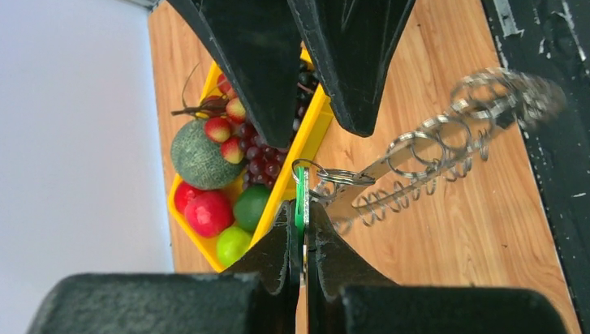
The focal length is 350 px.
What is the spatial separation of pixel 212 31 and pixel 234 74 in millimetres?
19

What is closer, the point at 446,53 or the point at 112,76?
the point at 446,53

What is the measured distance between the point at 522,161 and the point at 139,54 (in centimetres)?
86.0

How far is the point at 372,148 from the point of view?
0.456 m

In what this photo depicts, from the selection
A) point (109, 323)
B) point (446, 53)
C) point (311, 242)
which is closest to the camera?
point (109, 323)

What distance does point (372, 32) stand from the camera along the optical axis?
0.123 meters

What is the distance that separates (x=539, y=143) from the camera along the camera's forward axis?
33.2cm

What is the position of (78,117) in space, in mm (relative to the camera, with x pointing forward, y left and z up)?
(742, 452, 104)

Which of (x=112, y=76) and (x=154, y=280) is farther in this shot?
(x=112, y=76)

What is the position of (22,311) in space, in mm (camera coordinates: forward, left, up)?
(602, 461, -245)

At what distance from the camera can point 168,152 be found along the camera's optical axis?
810mm

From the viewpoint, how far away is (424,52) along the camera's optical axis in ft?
1.355

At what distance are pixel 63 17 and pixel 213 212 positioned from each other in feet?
1.918

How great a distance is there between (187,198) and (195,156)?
0.126m

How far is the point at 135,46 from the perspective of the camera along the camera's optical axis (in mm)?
877

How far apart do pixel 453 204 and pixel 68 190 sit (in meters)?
0.693

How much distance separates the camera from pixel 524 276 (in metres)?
0.337

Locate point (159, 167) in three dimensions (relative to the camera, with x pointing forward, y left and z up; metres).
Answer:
(0.843, 0.321, -0.001)

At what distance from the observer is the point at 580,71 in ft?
1.014

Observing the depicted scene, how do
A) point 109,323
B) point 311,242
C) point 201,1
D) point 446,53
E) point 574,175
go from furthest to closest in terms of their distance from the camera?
point 446,53 > point 574,175 > point 201,1 > point 311,242 > point 109,323

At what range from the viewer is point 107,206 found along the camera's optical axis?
739mm

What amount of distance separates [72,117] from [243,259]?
0.795 m

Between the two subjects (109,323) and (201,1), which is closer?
(109,323)
